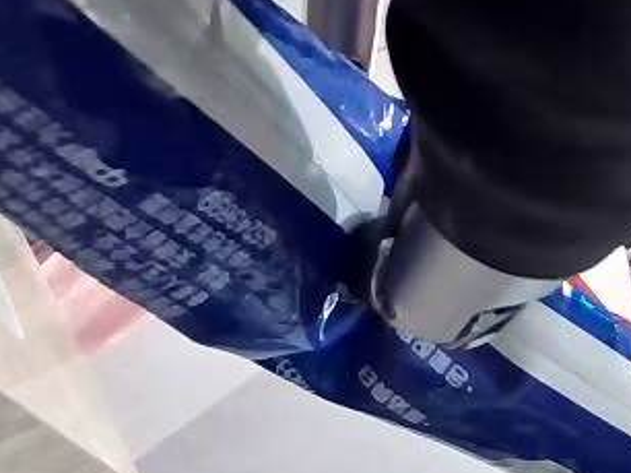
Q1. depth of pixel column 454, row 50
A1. about 6.4 centimeters

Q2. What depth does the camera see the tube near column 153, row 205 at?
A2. about 8.7 centimeters

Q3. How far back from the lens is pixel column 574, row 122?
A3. about 6.7 centimeters

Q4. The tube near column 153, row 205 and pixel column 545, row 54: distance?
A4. about 5.5 centimeters

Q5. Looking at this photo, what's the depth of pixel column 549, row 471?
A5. about 13.2 centimeters

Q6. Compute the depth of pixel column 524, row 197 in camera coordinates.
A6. about 7.7 centimeters

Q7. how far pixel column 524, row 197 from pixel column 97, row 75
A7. about 5.4 centimeters

